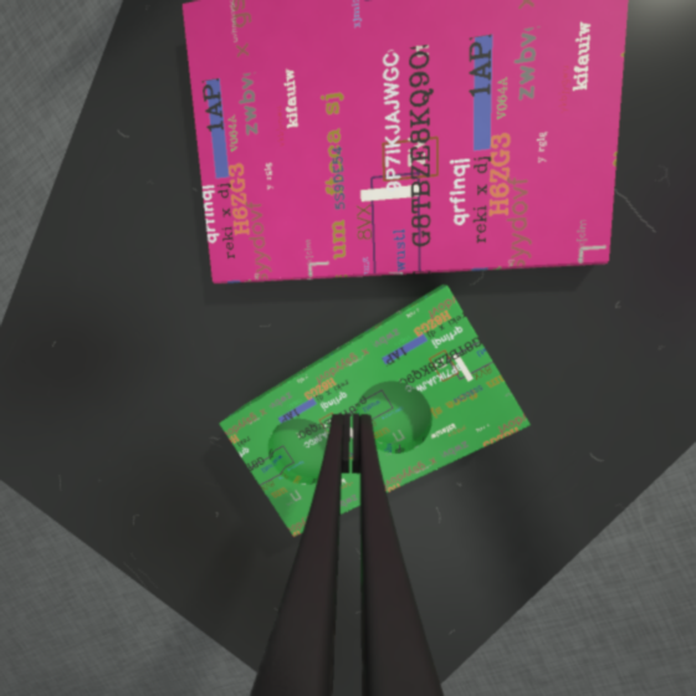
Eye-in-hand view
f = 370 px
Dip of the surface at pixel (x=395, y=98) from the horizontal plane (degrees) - 0°
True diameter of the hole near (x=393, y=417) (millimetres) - 36 millimeters
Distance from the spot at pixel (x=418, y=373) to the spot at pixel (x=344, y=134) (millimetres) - 116 millimeters
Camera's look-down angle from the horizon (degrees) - 75°
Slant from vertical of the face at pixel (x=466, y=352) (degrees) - 90°
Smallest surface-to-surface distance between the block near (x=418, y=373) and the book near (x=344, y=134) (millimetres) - 6 millimeters
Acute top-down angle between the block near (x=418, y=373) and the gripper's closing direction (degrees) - 33°
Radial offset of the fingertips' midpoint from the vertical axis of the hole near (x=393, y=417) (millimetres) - 20 millimeters
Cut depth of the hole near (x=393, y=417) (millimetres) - 10 millimeters
